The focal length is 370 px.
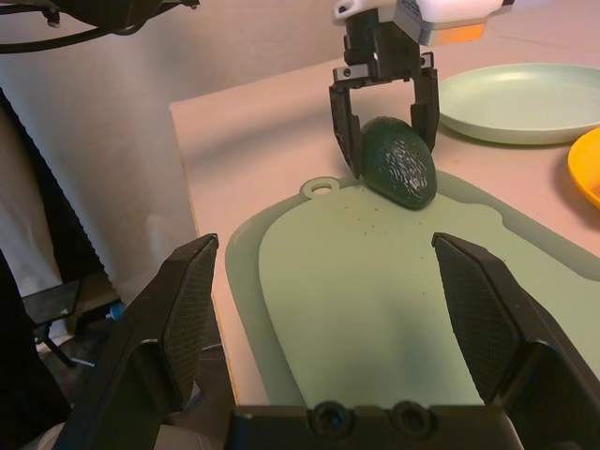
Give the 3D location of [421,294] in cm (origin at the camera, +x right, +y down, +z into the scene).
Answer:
(8.2, 4.5, 23.8)

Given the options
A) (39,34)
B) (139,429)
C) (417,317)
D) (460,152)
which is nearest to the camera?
(139,429)

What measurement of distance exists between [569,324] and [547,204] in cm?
11.9

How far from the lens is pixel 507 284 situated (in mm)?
91

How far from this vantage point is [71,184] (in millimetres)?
1008

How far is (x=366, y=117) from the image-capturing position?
1.573 ft

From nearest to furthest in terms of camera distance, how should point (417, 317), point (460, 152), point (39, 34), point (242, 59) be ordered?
point (417, 317)
point (460, 152)
point (39, 34)
point (242, 59)

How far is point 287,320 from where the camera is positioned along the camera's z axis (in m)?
0.241

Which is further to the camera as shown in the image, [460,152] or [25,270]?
[25,270]

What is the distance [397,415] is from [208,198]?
0.351 meters

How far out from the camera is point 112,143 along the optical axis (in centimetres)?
99.4

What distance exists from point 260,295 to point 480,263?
0.605 ft

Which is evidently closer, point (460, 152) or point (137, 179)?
point (460, 152)

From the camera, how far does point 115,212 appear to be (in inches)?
43.01

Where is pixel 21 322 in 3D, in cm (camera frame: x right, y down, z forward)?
(-35.1, 12.5, 47.1)

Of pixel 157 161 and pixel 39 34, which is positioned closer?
pixel 39 34

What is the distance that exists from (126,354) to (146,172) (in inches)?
42.67

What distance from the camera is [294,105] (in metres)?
0.558

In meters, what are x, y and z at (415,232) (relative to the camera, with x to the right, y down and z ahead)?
(0.094, 0.005, 0.285)

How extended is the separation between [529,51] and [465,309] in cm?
65.1

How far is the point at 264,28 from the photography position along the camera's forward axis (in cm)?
100.7

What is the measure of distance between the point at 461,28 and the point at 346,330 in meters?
0.197

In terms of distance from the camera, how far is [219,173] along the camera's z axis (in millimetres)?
427
